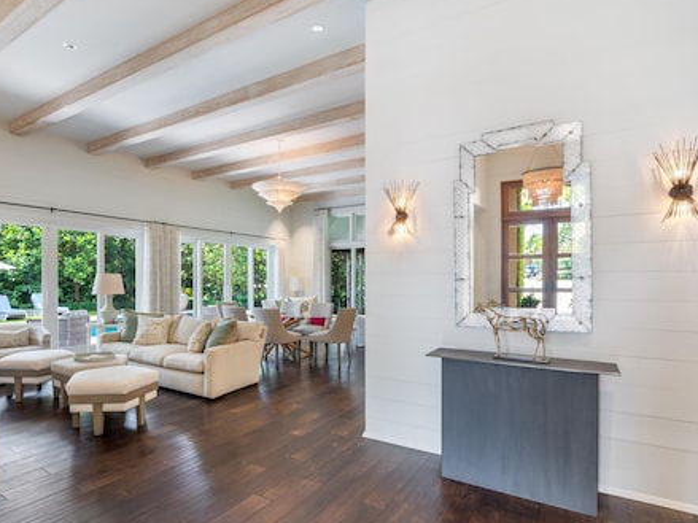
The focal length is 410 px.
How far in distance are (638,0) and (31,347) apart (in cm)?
684

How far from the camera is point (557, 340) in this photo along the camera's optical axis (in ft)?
9.27

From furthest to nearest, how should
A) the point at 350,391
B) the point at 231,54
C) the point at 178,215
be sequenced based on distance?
the point at 178,215 > the point at 350,391 > the point at 231,54

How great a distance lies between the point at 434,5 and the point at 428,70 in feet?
1.57

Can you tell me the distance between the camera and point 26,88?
4442 millimetres

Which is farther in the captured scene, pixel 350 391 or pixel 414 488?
pixel 350 391

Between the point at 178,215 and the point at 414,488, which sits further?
the point at 178,215

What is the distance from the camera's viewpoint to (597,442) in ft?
8.00

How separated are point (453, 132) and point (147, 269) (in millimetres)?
6011

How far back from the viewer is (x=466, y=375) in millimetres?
2812

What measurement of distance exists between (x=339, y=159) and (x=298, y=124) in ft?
6.18

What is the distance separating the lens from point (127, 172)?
6919 mm

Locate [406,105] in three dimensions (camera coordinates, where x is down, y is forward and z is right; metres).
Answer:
(-1.25, 3.40, 0.44)

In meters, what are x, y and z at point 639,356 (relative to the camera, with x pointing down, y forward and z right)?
(0.59, 2.62, 1.75)

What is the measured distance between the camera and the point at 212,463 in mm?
2846

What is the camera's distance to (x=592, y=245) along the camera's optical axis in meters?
2.76

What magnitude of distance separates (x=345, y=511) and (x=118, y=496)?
139 cm

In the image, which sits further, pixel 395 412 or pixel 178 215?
pixel 178 215

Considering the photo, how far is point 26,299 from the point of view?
563cm

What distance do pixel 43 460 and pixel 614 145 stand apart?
4471 mm

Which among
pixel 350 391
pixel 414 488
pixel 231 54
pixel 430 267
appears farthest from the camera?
pixel 350 391

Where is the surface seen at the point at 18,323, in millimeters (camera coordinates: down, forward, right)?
(863, 5301, -4613)

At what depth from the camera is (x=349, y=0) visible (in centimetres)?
346
